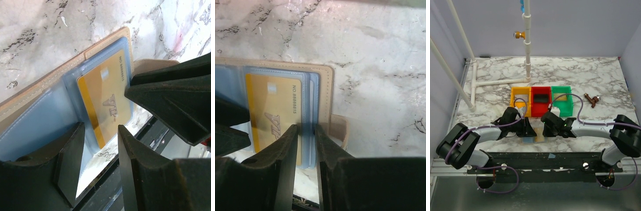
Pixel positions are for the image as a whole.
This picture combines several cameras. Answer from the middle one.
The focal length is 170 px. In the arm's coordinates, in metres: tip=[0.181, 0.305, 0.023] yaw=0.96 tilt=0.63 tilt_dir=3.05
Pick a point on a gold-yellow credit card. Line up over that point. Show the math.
Gold-yellow credit card: at (273, 119)
Spot straight below the gripper: (308, 126)
Gap right in the picture ≈ -0.034 m
Gap up in the picture ≈ 0.005 m
Picture right, in the arm's axes = (cos(yaw), sin(yaw)) = (cos(0.96), sin(0.96)) = (0.574, 0.819)
Picture up, in the arm's axes = (-sin(yaw), cos(yaw)) = (-0.819, 0.574)
Move = gap right × picture right + gap up × picture up = -0.034 × (0.574, 0.819) + 0.005 × (-0.819, 0.574) = (-0.024, -0.025) m
New position = tip + move = (0.181, 0.305) + (-0.024, -0.025) = (0.157, 0.280) m
Distance to move = √((-0.024)² + (-0.025)²) = 0.035 m
Already lined up (within 0.02 m)? 0.035 ≥ 0.02, so no
